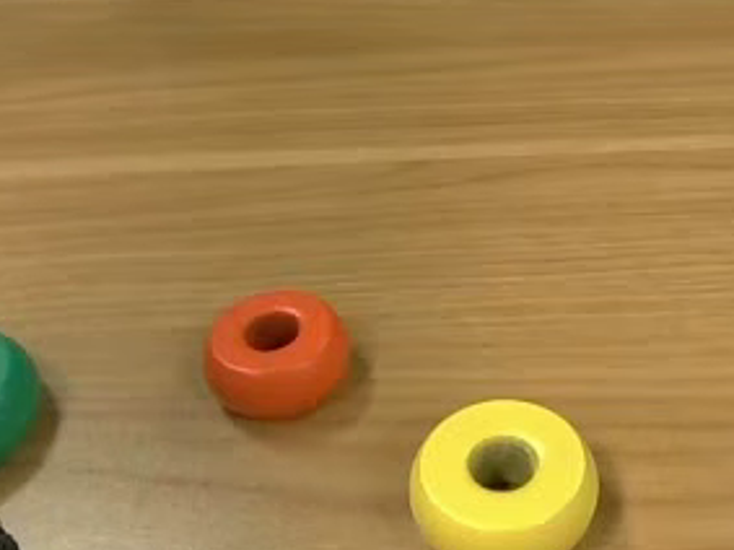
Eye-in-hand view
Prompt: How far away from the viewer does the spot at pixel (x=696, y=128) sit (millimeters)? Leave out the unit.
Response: 407

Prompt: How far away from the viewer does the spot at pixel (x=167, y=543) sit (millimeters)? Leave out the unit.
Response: 282

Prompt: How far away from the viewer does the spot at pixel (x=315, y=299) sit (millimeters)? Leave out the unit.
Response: 320

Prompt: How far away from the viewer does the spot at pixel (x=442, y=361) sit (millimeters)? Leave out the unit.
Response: 321

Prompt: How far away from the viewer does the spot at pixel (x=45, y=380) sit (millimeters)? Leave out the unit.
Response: 339

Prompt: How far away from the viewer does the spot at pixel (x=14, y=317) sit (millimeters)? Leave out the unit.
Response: 364

